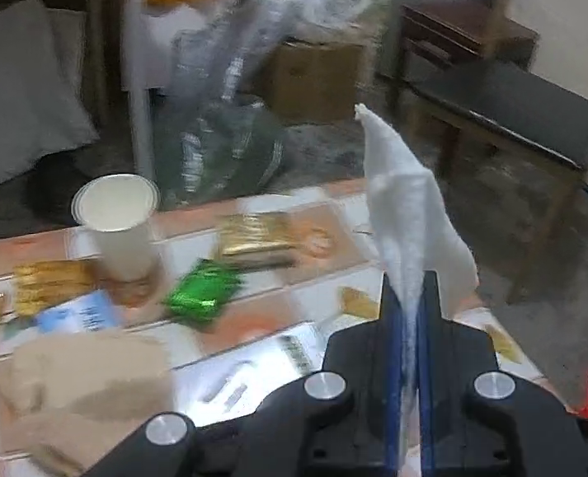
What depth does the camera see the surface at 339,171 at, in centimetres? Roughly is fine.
147cm

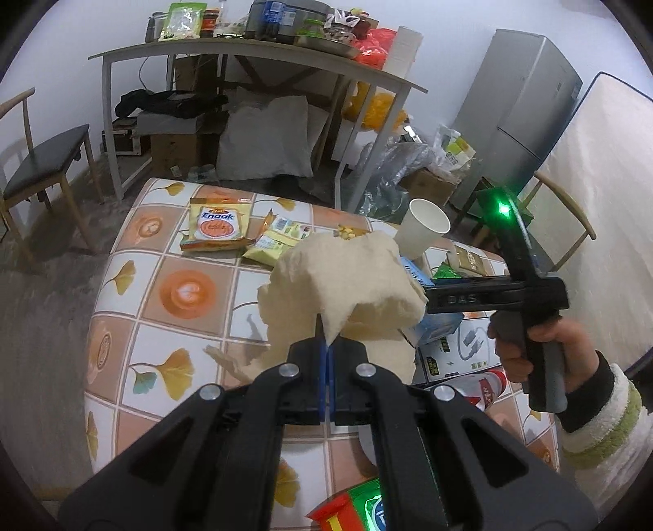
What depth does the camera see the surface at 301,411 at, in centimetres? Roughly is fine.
6cm

